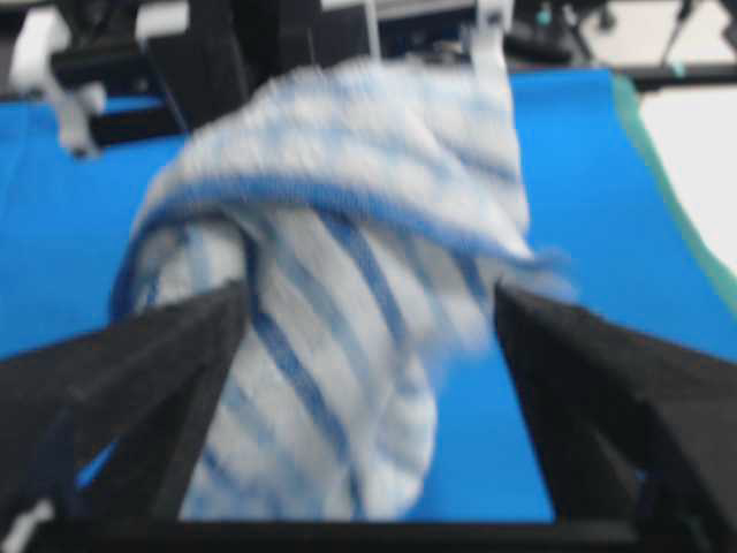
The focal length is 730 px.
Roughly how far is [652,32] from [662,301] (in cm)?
40.1

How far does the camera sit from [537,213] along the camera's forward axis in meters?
0.555

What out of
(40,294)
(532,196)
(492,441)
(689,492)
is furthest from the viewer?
(532,196)

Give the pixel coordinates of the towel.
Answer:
(347, 289)

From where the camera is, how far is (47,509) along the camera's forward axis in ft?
0.289

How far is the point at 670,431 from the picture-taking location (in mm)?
87

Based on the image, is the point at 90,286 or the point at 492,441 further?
the point at 90,286

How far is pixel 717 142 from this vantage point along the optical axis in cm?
62.4

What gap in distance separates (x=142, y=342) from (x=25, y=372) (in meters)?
0.019

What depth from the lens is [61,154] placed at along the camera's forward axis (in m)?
0.599

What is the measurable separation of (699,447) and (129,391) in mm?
77

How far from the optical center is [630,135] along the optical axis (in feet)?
2.043

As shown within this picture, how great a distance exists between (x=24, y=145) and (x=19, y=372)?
0.567 m

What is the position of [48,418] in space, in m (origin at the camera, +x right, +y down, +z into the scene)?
(-0.038, 0.018, 0.091)

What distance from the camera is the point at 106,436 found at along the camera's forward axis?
0.100 metres

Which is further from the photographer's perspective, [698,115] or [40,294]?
[698,115]

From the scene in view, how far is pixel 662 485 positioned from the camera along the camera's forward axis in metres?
0.088

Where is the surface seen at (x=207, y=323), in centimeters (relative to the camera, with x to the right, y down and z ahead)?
(-2.9, 1.0, 14.2)
